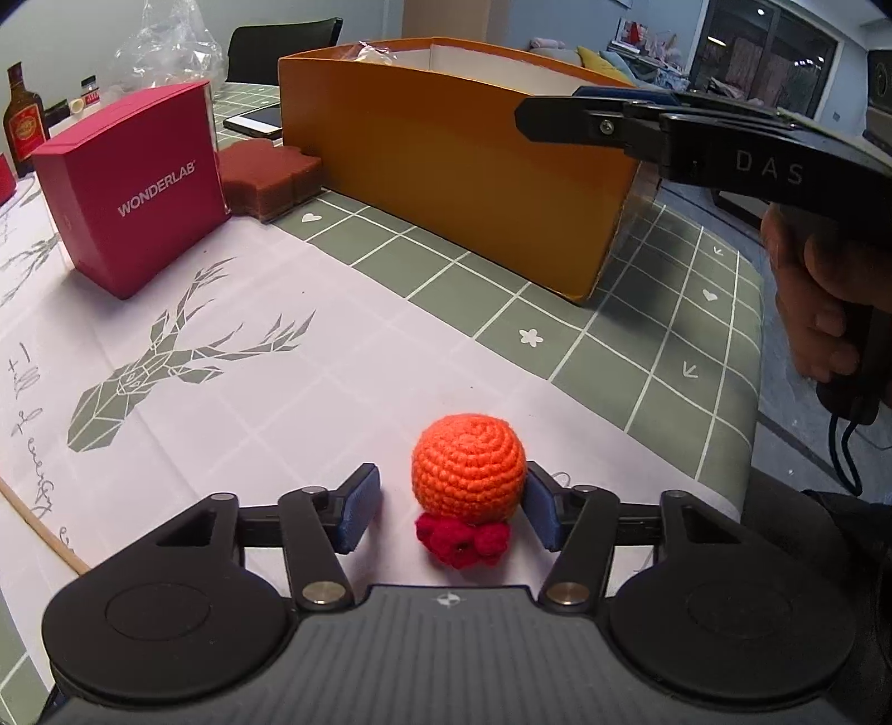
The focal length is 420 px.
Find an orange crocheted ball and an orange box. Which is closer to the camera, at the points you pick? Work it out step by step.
Orange crocheted ball: pixel (469, 462), depth ≈ 12.1 cm
Orange box: pixel (419, 137), depth ≈ 24.6 cm
Depths: 12.1 < 24.6
Closer to the camera: orange crocheted ball
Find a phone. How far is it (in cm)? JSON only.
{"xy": [265, 121], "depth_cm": 42.2}
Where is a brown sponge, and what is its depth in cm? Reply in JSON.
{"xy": [265, 179], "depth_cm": 26.9}
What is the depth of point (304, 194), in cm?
30.3
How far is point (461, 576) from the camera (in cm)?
14.6
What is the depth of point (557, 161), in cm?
20.1
